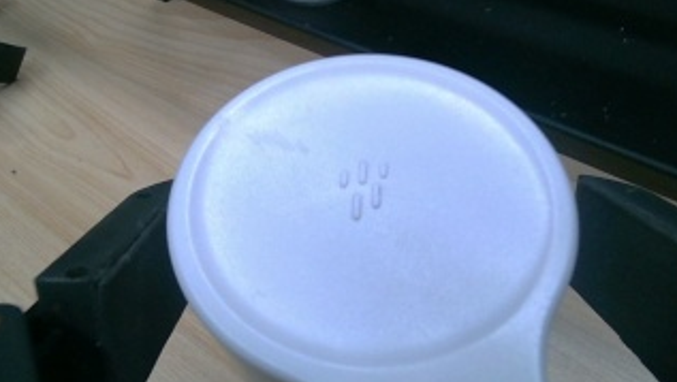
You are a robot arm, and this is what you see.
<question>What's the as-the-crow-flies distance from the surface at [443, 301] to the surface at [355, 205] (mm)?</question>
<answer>19 mm</answer>
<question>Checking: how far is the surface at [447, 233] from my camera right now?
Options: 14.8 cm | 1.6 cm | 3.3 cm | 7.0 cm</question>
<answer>7.0 cm</answer>
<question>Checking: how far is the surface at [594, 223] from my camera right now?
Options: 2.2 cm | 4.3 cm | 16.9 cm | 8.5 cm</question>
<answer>8.5 cm</answer>
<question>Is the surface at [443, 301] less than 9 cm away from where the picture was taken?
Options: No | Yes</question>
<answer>Yes</answer>
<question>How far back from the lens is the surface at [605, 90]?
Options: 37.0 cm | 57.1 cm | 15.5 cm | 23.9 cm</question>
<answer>23.9 cm</answer>
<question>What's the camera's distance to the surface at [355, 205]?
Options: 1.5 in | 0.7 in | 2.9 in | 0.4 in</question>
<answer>2.9 in</answer>
